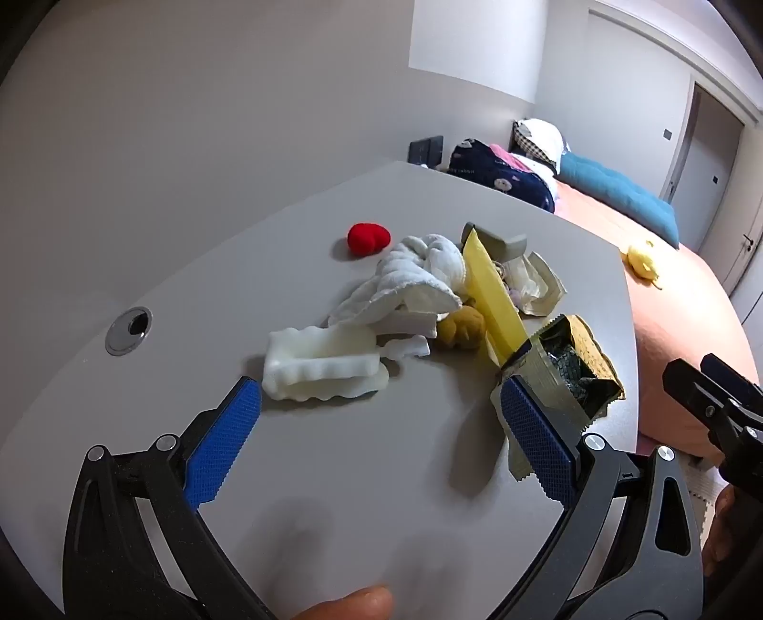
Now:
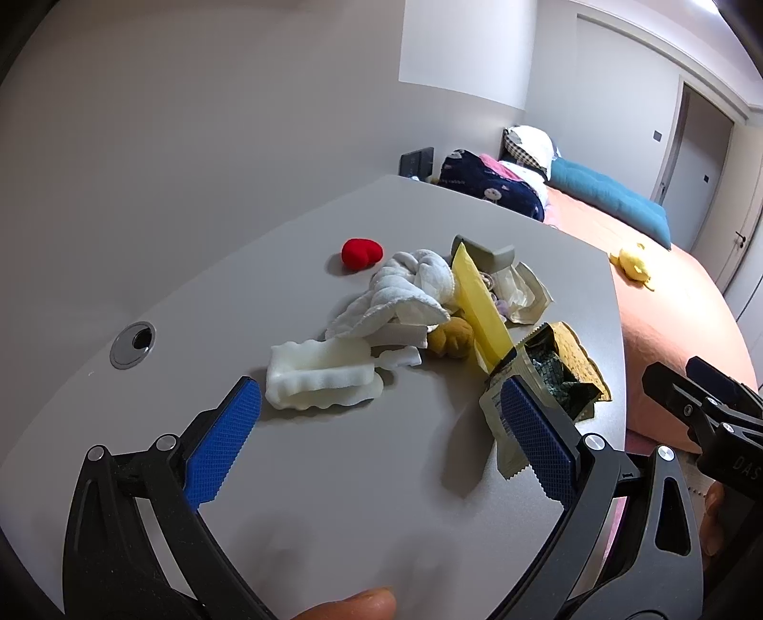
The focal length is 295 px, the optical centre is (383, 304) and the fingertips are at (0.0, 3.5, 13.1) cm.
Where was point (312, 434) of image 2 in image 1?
[314, 426]
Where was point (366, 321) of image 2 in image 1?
[371, 307]
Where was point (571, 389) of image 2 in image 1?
[589, 386]
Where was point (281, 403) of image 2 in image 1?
[279, 393]
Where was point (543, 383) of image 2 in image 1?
[560, 378]
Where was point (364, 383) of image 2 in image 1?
[368, 374]
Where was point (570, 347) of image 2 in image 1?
[584, 342]
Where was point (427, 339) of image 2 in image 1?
[436, 328]
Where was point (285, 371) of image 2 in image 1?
[284, 359]
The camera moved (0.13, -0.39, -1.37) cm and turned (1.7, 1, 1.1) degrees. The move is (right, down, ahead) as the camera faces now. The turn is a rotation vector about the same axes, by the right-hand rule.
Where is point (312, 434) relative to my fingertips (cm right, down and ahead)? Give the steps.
Same point in image 1: (314, 426)
Lens distortion: small
Without the rotation = (314, 426) rotated by (-1.7, -1, -1.1) degrees = (310, 438)
Parallax in y = 438 - 434 = 4 px, too small to triangulate
Depth ≈ 18.8 cm
Right of the camera ≈ -5.0 cm
Down from the camera ≈ 9.1 cm
Offset = (right, down, depth) - fingertips = (-5.0, 9.1, 18.8) - (0.0, 3.5, 13.1) = (-5.0, 5.6, 5.7) cm
If I closed now, would that point be between the fingertips? no
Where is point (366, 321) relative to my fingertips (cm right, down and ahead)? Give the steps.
Same point in image 1: (371, 307)
Lens distortion: small
Without the rotation = (371, 307) rotated by (-1.7, -1, -1.1) degrees = (366, 316)
Parallax in y = 316 - 321 = -5 px, too small to triangulate
Depth ≈ 19.5 cm
Right of the camera = (x - centre x) · depth / focal length = (366 - 383) · 19.5 / 295 = -1.1 cm
Down from the camera = (y - centre y) · depth / focal length = (321 - 304) · 19.5 / 295 = 1.1 cm
Offset = (right, down, depth) - fingertips = (-1.1, 1.1, 19.5) - (0.0, 3.5, 13.1) = (-1.1, -2.4, 6.4) cm
If I closed now, would that point be between the fingertips? no
